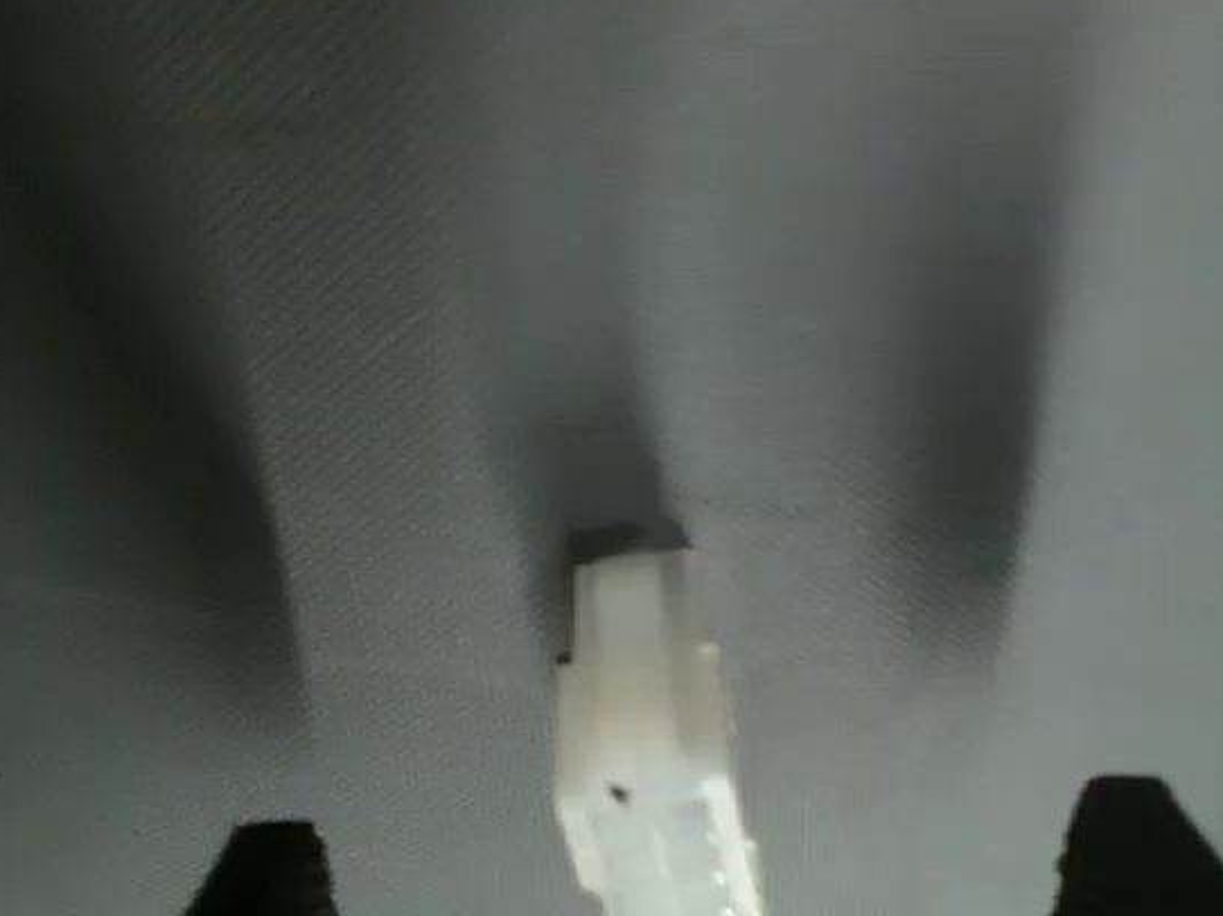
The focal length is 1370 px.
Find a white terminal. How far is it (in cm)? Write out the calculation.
Location: (644, 734)
Endpoints: (554, 759), (729, 726)
Size in the image = √((729 − 554)² + (759 − 726)²) = 178 px
True size ≈ 1.2 cm
Depth = focal length × true size ÷ size in the image = 1370 × 1.2 ÷ 178 = 9.2 cm
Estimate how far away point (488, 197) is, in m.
0.096
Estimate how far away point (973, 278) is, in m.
0.101
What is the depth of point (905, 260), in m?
0.100
